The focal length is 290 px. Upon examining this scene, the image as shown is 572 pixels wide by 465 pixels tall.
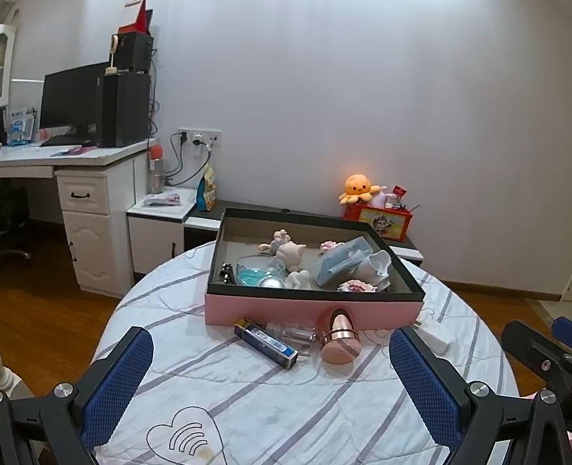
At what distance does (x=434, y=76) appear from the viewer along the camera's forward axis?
1.29 metres

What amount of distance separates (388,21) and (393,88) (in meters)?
0.41

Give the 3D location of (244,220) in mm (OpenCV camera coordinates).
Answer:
(-75, -21, 515)

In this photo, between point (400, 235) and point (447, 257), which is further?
point (447, 257)

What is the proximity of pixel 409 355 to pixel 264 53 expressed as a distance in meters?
1.54

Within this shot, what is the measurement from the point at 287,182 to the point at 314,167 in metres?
0.17

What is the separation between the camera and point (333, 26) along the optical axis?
1208 mm

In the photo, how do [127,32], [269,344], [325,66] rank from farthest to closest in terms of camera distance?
[325,66]
[127,32]
[269,344]

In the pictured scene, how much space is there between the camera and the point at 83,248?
1.13 m

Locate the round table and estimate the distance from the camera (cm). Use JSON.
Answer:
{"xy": [276, 428], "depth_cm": 20.7}

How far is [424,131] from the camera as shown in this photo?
4.683 feet

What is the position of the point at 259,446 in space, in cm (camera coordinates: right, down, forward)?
(-1.9, 17.7, 18.8)

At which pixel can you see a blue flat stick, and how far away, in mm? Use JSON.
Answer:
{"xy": [266, 343], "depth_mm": 286}

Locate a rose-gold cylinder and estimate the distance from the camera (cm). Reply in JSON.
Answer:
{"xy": [339, 342], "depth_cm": 28.1}

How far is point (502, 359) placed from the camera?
0.30 meters

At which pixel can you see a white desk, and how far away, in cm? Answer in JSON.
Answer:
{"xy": [90, 201], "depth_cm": 102.7}

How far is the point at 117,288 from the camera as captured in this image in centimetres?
123.7

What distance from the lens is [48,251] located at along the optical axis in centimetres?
145.4

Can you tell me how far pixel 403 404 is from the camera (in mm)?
243

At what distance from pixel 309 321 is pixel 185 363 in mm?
153

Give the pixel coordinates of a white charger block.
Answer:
(433, 340)

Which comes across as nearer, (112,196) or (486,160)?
(112,196)
